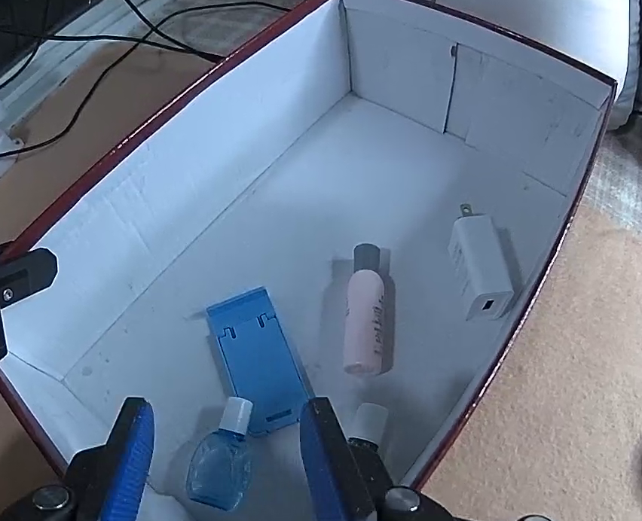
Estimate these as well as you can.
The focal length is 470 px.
is the pink bottle at pixel [368, 321] closer than 30 centimetres to the camera
Yep.
i need the depth for pixel [71, 211]
(in centimeters) Digits only.
19.1
How far are the white cap at pixel [236, 415] and the white charger at pixel [481, 269] from each other (centimeters)? Digits only.
14.2
How far apart are the pink bottle at pixel [368, 321] and the blue phone stand at pixel [258, 363] in real space, point to point (centimeters)? Digits only.
6.2
For this image, determine the depth of the white cap at pixel [236, 415]. (in centimeters) Digits only.
20.4
Which one is closer up, the white charger at pixel [481, 269] or pixel [45, 19]?
white charger at pixel [481, 269]
